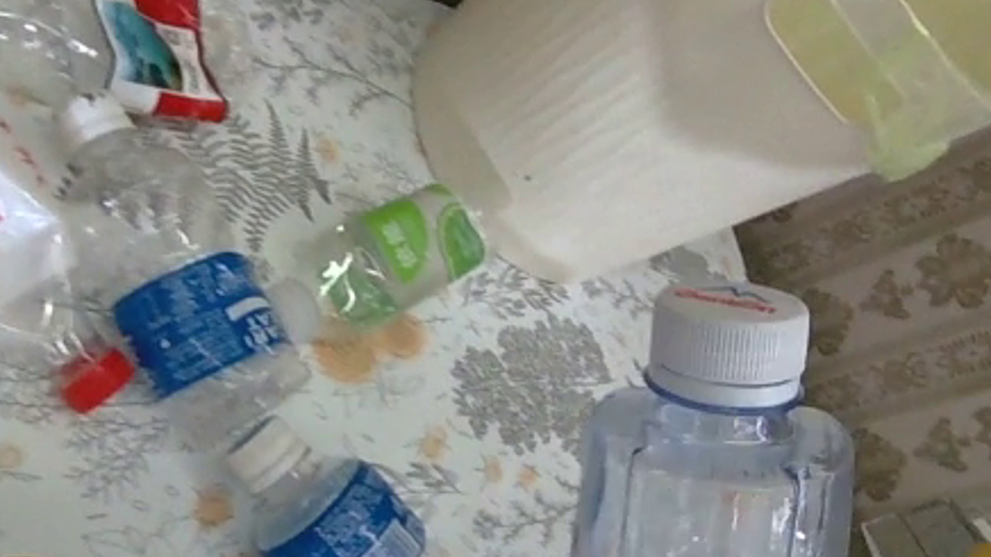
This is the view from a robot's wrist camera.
the Pocari Sweat bottle at (x=157, y=264) grip opening: 0.065 m
distance camera to the blue label at (x=360, y=544): 0.377 m
the Pocari Sweat bottle at (x=157, y=264) z distance from camera: 0.376 m
longest extent of the Pocari Sweat bottle at (x=157, y=264): 0.162 m
